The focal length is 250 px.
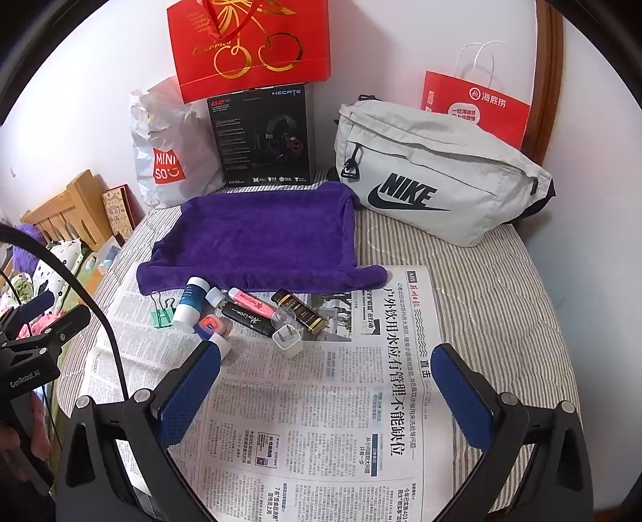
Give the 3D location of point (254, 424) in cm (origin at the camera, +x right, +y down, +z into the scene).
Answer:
(-7.8, 16.3, 22.4)

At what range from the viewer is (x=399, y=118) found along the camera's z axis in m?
0.351

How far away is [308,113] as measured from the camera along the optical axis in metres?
0.423

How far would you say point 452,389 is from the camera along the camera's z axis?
8.4 centimetres

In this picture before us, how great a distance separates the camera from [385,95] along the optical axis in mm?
433

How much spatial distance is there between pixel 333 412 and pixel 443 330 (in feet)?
0.574

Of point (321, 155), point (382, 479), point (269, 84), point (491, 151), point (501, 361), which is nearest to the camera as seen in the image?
point (382, 479)

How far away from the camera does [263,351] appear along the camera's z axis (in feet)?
0.939

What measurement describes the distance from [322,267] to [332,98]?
389 millimetres

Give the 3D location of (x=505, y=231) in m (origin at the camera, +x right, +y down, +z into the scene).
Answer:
(0.388, -0.091, 0.428)

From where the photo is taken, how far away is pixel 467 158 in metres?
0.312

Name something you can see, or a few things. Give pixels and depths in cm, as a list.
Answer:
- black-and-gold tube (299, 310): 31.4 cm
- white charger plug (287, 339): 26.9 cm

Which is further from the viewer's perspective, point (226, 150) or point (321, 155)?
point (321, 155)

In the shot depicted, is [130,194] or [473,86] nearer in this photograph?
[473,86]

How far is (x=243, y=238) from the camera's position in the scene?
41.6 cm

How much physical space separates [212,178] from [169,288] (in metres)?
0.303

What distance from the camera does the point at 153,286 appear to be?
342 mm

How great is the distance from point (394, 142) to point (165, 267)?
1.412 feet
